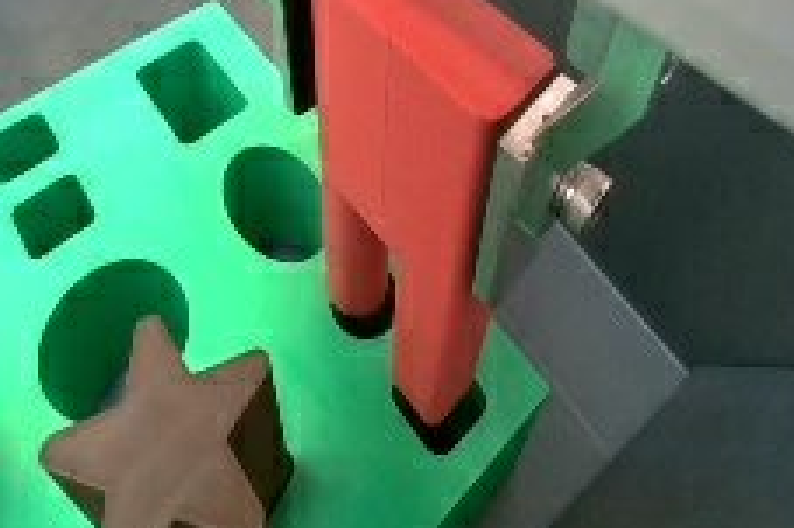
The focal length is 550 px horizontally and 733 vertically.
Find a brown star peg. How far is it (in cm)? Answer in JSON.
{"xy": [173, 491], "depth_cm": 11.9}
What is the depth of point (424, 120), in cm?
11.5
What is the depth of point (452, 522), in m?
0.184
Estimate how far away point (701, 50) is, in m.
0.068
